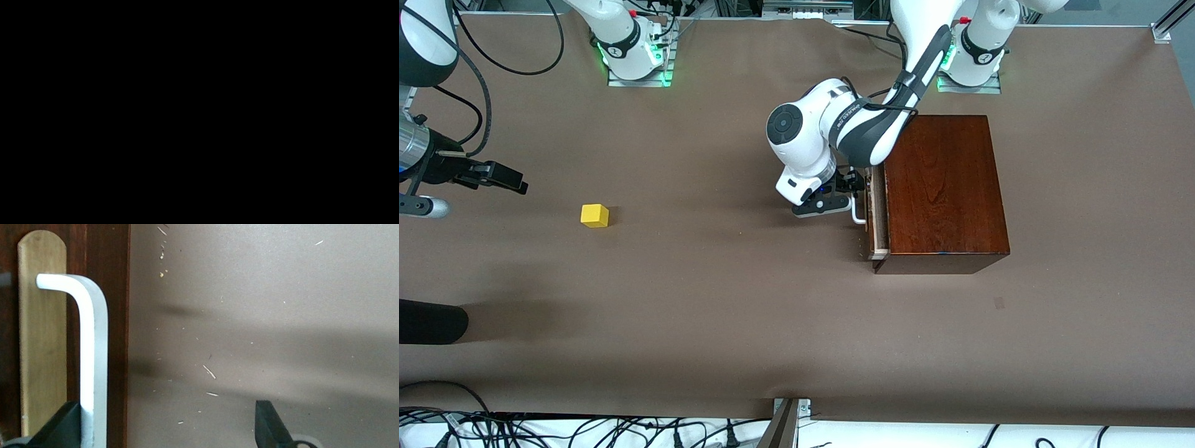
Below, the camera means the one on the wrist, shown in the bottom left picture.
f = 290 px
what move, relative to the hand itself, reaches the white loop handle at [93, 364]
In centimeters, please. Digits only. Count right and up and forward as positive. (-3.4, +3.5, -2.7)
Aligning with the brass plate at [43, 341]. Lateral correction? Vertical correction, in centimeters? Digits only. Positive means right and up. (-7.0, +3.9)
